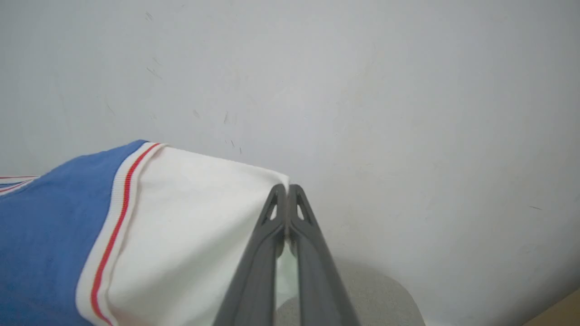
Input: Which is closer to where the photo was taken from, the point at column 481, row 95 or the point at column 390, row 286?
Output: The point at column 481, row 95 is closest.
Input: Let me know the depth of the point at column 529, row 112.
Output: It's roughly 14.3 inches from the lens.
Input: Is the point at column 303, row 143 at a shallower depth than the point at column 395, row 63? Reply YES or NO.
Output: NO
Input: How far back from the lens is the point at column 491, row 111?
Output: Roughly 14.7 inches from the viewpoint.
